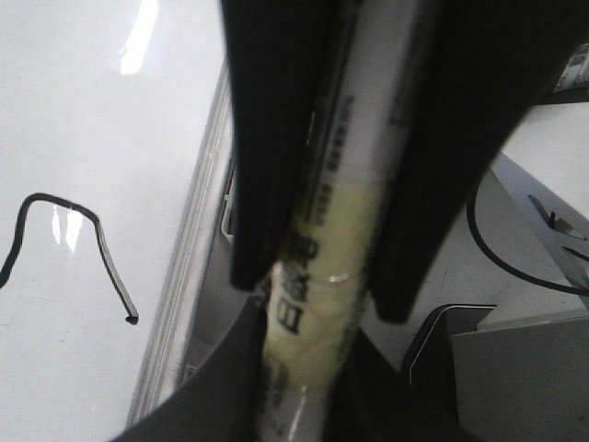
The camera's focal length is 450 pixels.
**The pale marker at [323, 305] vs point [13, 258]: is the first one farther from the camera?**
no

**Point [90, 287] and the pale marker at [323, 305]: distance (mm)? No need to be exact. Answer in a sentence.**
The distance from point [90, 287] to the pale marker at [323, 305] is 161 millimeters.

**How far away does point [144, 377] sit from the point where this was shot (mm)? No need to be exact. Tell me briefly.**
The camera's distance to point [144, 377] comes out to 206 millimeters.

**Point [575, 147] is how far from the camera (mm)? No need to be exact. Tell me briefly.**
The distance between the lens and point [575, 147] is 379 millimeters.

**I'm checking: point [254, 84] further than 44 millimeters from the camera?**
yes

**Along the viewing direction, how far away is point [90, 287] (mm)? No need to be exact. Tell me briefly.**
The camera sees point [90, 287] at a depth of 205 millimeters.

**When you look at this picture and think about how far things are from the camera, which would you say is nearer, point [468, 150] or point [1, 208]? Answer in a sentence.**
Point [468, 150] and point [1, 208] differ in depth, and the closer of them is point [468, 150].

